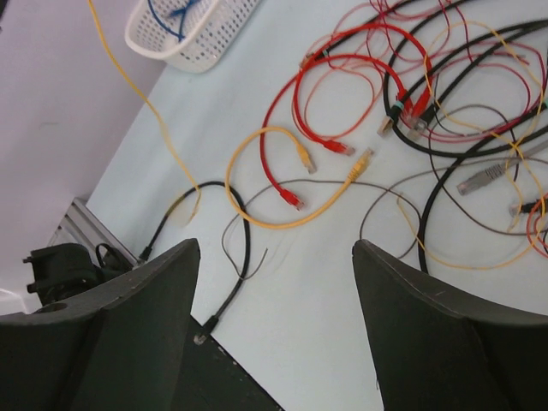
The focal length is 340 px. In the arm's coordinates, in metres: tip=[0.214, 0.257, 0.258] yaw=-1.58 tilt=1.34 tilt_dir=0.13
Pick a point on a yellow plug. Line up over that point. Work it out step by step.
Yellow plug: at (362, 163)
Spot straight below the gripper: (399, 304)
Offset right in the picture: about -0.013 m
Offset up in the picture: about 0.159 m
Picture right, in the arm's axes = (cos(yaw), sin(yaw)) = (cos(-1.58), sin(-1.58)) = (-0.009, -1.000)
Picture up, in the arm's axes = (-sin(yaw), cos(yaw)) = (1.000, -0.009)
Move = offset right * picture right + offset up * picture up = -0.013 * (-0.009, -1.000) + 0.159 * (1.000, -0.009) = (0.159, 0.012) m
Target = tip + move = (0.214, 0.257) + (0.159, 0.012) = (0.373, 0.269) m
Length of the move = sqrt(0.159^2 + 0.012^2) = 0.159 m
Lined up before moving (within 0.02 m)? 0.159 >= 0.02, so no
